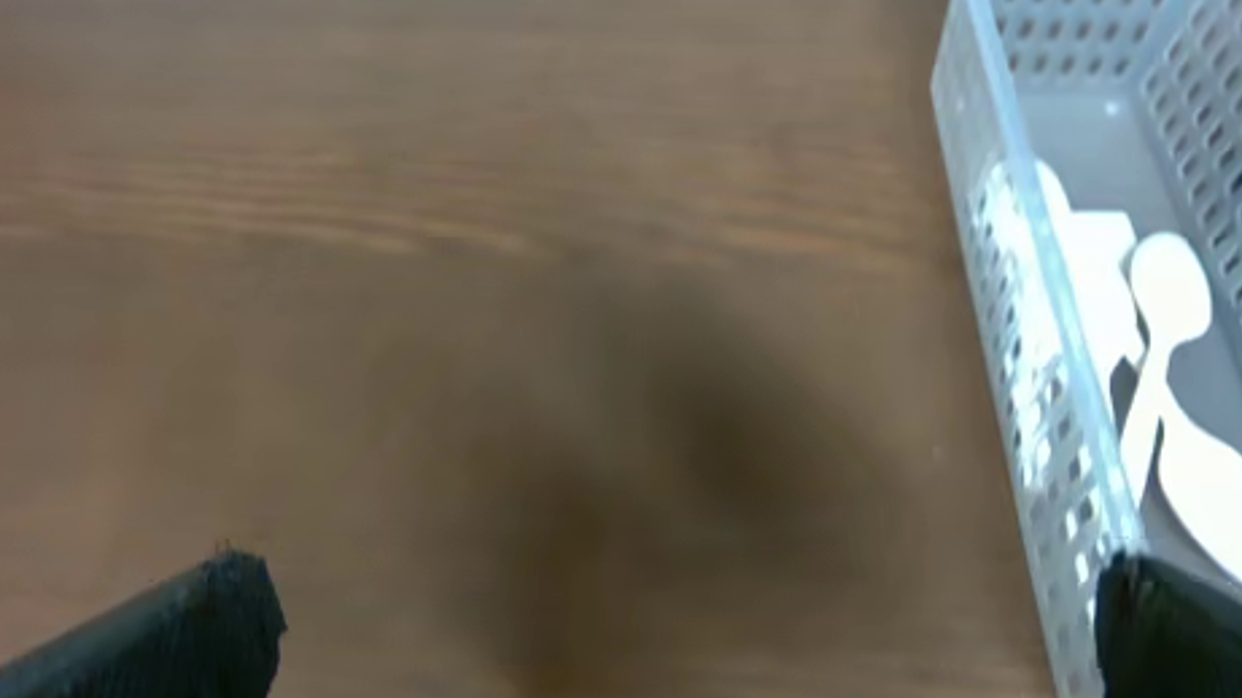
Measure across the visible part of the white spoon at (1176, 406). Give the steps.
Actual span ≈ 12.9 cm
Edges: (1129, 270), (1237, 580)
Span in pixels = √((1237 − 1129)² + (580 − 270)²) = 328 px
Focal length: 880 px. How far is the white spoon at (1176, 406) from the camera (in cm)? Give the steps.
Distance from the camera = focal length × actual span ÷ span in pixels = 880 × 12.9 ÷ 328 = 34.6 cm
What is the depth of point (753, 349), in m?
0.355
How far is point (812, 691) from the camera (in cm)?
28.4
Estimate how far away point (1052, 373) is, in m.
0.279
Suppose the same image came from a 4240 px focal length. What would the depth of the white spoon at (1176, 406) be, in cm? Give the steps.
Distance from the camera = focal length × actual span ÷ span in pixels = 4240 × 12.9 ÷ 328 = 166.8 cm
